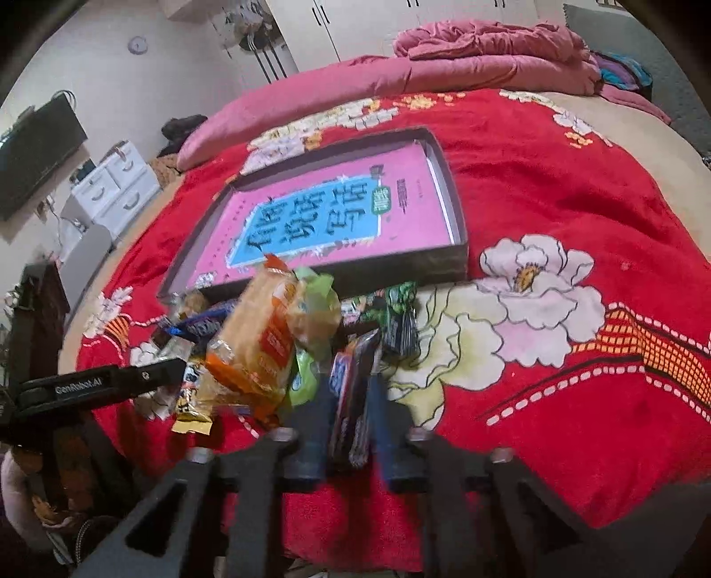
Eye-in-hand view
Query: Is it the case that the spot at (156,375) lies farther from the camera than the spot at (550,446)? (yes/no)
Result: yes
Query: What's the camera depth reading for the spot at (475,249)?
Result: 18.6 centimetres
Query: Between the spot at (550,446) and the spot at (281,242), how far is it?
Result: 27.6 centimetres
